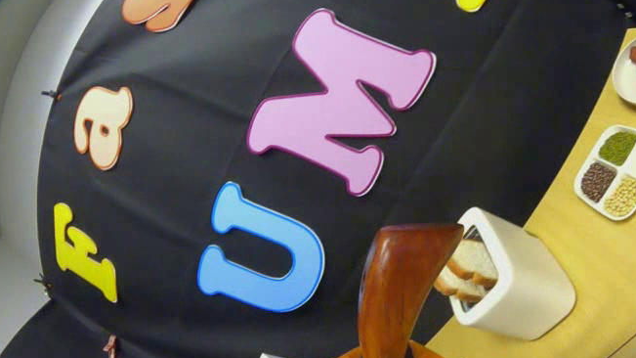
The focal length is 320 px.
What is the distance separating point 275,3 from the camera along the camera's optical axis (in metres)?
0.596

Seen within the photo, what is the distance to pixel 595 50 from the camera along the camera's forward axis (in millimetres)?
494

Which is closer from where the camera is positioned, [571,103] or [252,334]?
[571,103]

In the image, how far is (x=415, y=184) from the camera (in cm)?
63.5

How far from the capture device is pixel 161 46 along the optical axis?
2.126 ft

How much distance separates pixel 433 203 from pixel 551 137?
33.9 cm

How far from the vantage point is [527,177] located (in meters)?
0.594

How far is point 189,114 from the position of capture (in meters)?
0.669

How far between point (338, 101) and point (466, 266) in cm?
43.3

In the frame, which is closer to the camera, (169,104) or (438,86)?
(438,86)

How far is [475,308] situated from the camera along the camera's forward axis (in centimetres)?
35.5

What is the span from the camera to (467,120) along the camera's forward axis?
0.592 metres

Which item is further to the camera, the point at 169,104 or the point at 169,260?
the point at 169,260

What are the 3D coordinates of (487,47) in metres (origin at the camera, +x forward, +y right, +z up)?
(0.552, 0.343, 0.337)

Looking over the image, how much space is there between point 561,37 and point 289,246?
871 millimetres

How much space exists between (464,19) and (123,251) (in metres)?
1.085

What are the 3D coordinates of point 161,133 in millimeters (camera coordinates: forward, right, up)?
(686, -383, 129)

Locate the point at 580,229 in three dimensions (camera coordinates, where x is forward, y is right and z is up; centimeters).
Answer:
(37.5, 42.7, -8.6)

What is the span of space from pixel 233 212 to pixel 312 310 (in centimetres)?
33.5

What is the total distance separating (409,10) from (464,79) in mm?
211

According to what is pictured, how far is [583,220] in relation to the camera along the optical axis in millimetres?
376
